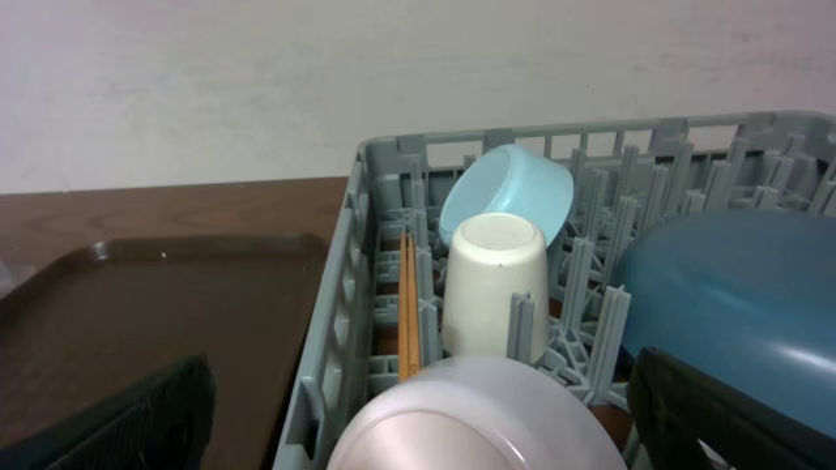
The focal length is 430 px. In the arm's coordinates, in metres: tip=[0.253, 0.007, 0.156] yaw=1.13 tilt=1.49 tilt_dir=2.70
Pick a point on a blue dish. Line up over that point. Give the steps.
Blue dish: at (726, 273)
Going straight down, the gripper lands: below the picture
Gap right in the picture ≈ 0.166 m
Gap up in the picture ≈ 0.125 m
Picture right, in the arm's axes = (cos(yaw), sin(yaw)) = (cos(1.13), sin(1.13)) = (0.427, 0.904)
Picture up, in the arm's axes = (-sin(yaw), cos(yaw)) = (-0.904, 0.427)
Move = gap right × picture right + gap up × picture up = 0.166 × (0.427, 0.904) + 0.125 × (-0.904, 0.427) = (-0.042, 0.203) m
Goal = tip + move = (0.253, 0.007) + (-0.042, 0.203) = (0.211, 0.210) m
Length of the move = √((-0.042)² + 0.203²) = 0.207 m
Lined up to begin with (within 0.02 m)? 0.207 ≥ 0.02, so no
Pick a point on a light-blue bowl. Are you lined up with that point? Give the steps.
Light-blue bowl: at (515, 183)
Going straight down, the gripper lands: below the picture
Gap right in the picture ≈ 0.068 m
Gap up in the picture ≈ 0.217 m
Picture right, in the arm's axes = (cos(yaw), sin(yaw)) = (cos(1.13), sin(1.13)) = (0.427, 0.904)
Picture up, in the arm's axes = (-sin(yaw), cos(yaw)) = (-0.904, 0.427)
Move = gap right × picture right + gap up × picture up = 0.068 × (0.427, 0.904) + 0.217 × (-0.904, 0.427) = (-0.167, 0.154) m
Goal = tip + move = (0.253, 0.007) + (-0.167, 0.154) = (0.086, 0.161) m
Length of the move = √((-0.167)² + 0.154²) = 0.227 m
Lined up (within 0.02 m)? 0.227 ≥ 0.02, so no
